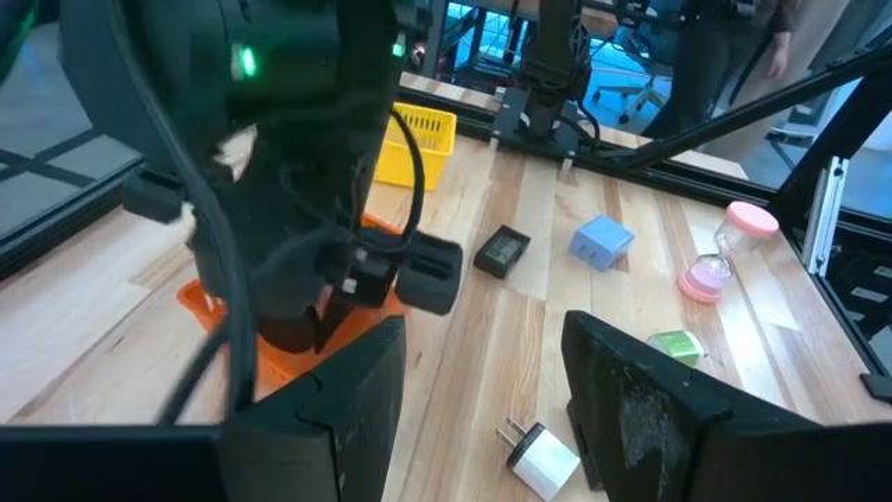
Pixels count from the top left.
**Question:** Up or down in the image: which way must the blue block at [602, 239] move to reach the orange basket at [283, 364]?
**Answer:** Down

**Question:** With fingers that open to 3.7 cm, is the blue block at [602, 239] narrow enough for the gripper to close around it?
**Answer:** No

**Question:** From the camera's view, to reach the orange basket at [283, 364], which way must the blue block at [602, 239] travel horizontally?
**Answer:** Left

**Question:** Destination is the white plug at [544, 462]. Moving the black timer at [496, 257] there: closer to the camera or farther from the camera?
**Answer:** Closer

